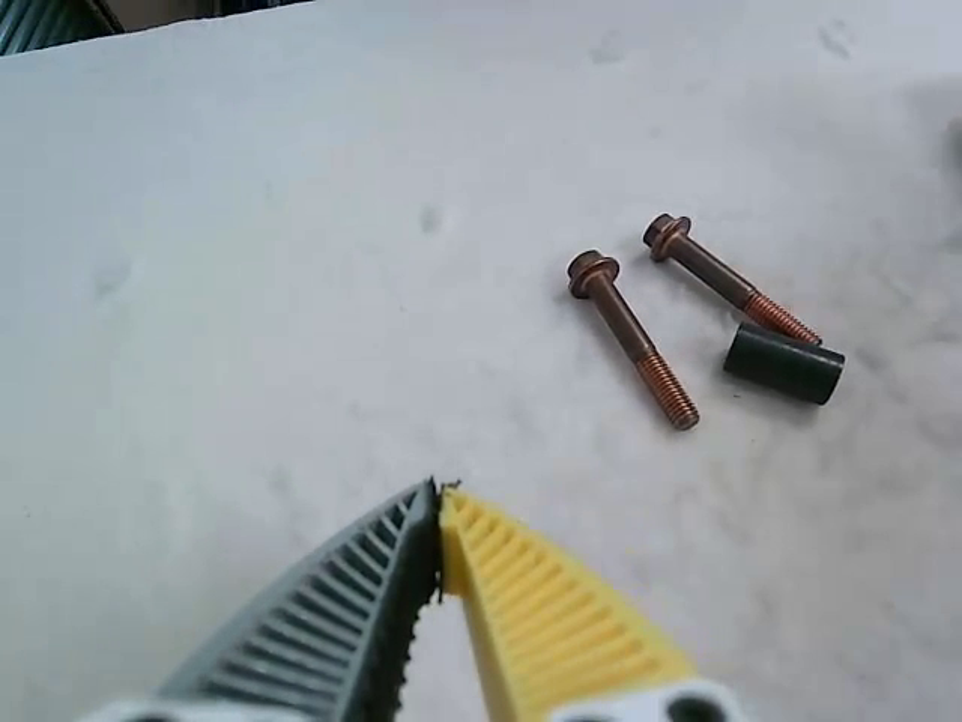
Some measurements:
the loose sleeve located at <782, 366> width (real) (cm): 1.7
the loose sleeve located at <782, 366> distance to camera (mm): 218
